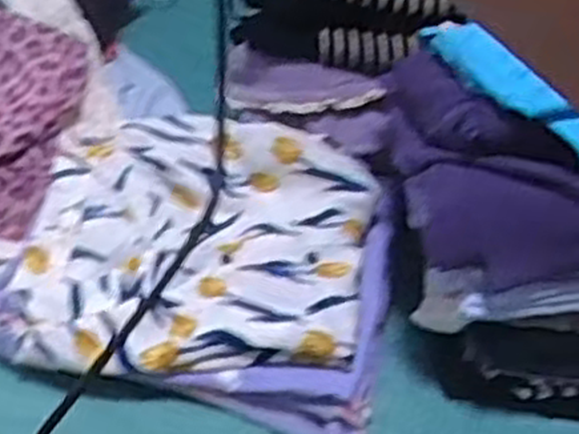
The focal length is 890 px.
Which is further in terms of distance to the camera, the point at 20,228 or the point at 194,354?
the point at 20,228

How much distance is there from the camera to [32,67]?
0.936m

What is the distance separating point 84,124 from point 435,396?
487mm

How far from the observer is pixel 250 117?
84.9cm

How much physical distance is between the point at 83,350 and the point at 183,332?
8.3 centimetres

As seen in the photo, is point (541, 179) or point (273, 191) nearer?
point (541, 179)

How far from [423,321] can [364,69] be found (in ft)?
0.801

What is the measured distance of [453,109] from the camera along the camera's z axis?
679mm

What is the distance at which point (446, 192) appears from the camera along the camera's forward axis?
66.4 centimetres

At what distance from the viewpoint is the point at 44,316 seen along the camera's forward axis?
0.725 m

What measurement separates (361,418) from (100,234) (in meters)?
0.272

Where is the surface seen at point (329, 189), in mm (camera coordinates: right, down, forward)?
(36, -24, 807)

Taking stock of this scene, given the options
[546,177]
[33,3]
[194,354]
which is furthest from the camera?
[33,3]

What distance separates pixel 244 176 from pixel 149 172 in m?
0.087

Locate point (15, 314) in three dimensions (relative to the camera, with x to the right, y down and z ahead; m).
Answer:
(-0.231, 0.082, 0.735)

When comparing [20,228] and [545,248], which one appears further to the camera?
[20,228]

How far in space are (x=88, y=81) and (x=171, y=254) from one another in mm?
332

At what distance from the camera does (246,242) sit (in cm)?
78.3

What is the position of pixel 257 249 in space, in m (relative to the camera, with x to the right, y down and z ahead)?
(-0.028, 0.028, 0.774)

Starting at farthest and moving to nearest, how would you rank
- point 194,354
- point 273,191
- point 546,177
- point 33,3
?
point 33,3 → point 273,191 → point 194,354 → point 546,177

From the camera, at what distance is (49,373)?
0.734 metres

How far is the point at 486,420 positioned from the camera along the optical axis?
750 mm

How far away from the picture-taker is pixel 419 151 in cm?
68.2
